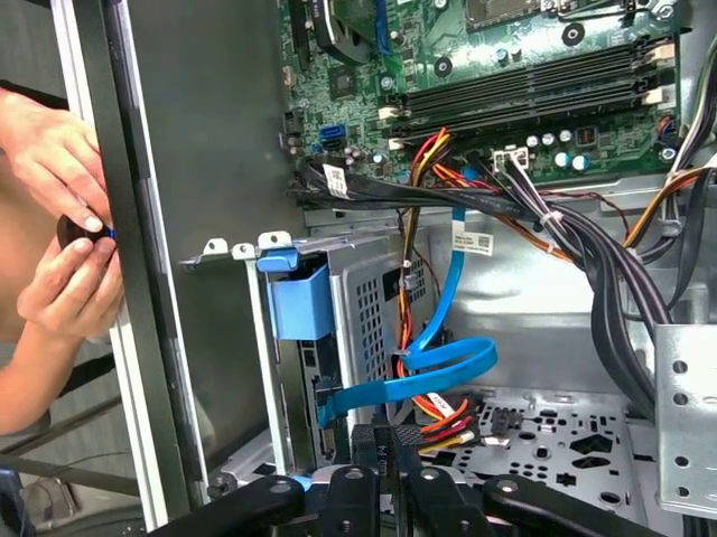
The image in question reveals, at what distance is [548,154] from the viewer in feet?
0.855

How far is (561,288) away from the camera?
0.288 m

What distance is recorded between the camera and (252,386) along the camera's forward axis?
0.278 meters

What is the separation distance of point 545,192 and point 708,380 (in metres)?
0.163

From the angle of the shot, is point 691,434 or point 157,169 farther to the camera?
point 157,169

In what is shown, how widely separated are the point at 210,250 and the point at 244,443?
0.404 feet

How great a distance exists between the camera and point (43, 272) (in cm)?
42.5

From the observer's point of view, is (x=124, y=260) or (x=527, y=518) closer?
(x=527, y=518)

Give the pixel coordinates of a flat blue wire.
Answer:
[448,358]

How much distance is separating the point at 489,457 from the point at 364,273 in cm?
13.1

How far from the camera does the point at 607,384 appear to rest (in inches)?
11.27

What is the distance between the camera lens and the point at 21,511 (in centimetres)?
80.4

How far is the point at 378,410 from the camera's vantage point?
23.2cm

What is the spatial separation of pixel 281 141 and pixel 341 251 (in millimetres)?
155

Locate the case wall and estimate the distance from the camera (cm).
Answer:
[192,224], 22.8 cm

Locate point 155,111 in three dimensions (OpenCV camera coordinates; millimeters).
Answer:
(-94, -76, 206)

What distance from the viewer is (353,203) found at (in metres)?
0.254

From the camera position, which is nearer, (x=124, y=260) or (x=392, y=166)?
(x=124, y=260)

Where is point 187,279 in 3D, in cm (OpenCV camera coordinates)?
(-8.4, 0.3, 22.2)
